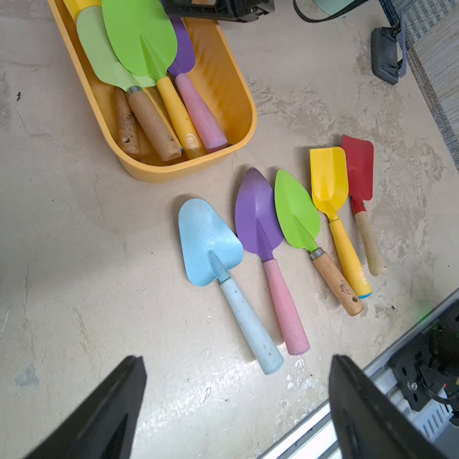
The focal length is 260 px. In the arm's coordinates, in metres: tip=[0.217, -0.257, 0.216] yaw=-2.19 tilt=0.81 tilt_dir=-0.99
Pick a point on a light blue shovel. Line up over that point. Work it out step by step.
Light blue shovel: at (211, 244)
Where the gripper would land: (173, 324)
Error right in the image ≈ 0.037 m
Error up in the image ≈ 0.081 m
Image right, in the arm's axes = (cos(yaw), sin(yaw)) = (cos(-2.19), sin(-2.19)) = (-0.580, -0.814)
Image up, in the arm's axes = (-sin(yaw), cos(yaw)) = (0.814, -0.580)
Move = error right × image right + error up × image up = 0.037 × (-0.580, -0.814) + 0.081 × (0.814, -0.580) = (0.044, -0.077) m
New position = tip + move = (0.217, -0.257) + (0.044, -0.077) = (0.261, -0.334) m
Distance to move = √(0.044² + (-0.077)²) = 0.089 m
Lined up before the move (within 0.02 m)? 0.089 ≥ 0.02, so no
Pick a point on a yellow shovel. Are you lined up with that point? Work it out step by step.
Yellow shovel: at (328, 169)
Where the gripper would land: (173, 324)
Error right in the image ≈ 0.206 m
Error up in the image ≈ 0.191 m
Image right, in the arm's axes = (cos(yaw), sin(yaw)) = (cos(-2.19), sin(-2.19)) = (-0.580, -0.814)
Image up, in the arm's axes = (-sin(yaw), cos(yaw)) = (0.814, -0.580)
Move = error right × image right + error up × image up = 0.206 × (-0.580, -0.814) + 0.191 × (0.814, -0.580) = (0.036, -0.278) m
New position = tip + move = (0.217, -0.257) + (0.036, -0.278) = (0.253, -0.535) m
Distance to move = √(0.036² + (-0.278)²) = 0.280 m
Lined up (within 0.02 m)? 0.280 ≥ 0.02, so no
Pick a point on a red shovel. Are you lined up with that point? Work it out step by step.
Red shovel: at (359, 148)
Where the gripper would land: (173, 324)
Error right in the image ≈ 0.270 m
Error up in the image ≈ 0.236 m
Image right, in the arm's axes = (cos(yaw), sin(yaw)) = (cos(-2.19), sin(-2.19)) = (-0.580, -0.814)
Image up, in the arm's axes = (-sin(yaw), cos(yaw)) = (0.814, -0.580)
Move = error right × image right + error up × image up = 0.270 × (-0.580, -0.814) + 0.236 × (0.814, -0.580) = (0.036, -0.357) m
New position = tip + move = (0.217, -0.257) + (0.036, -0.357) = (0.253, -0.614) m
Distance to move = √(0.036² + (-0.357)²) = 0.359 m
Lined up (within 0.02 m)? 0.359 ≥ 0.02, so no
